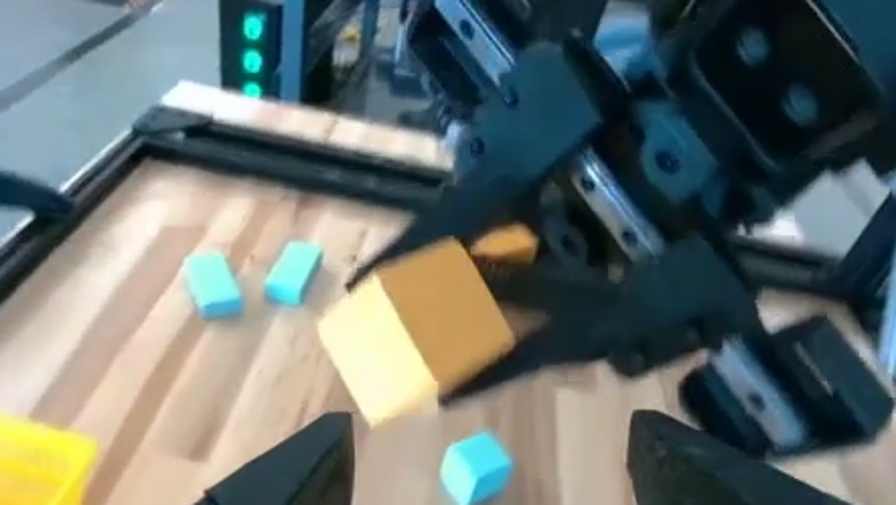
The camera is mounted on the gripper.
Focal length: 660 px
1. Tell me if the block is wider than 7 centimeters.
nope
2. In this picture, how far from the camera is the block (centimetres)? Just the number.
14.1
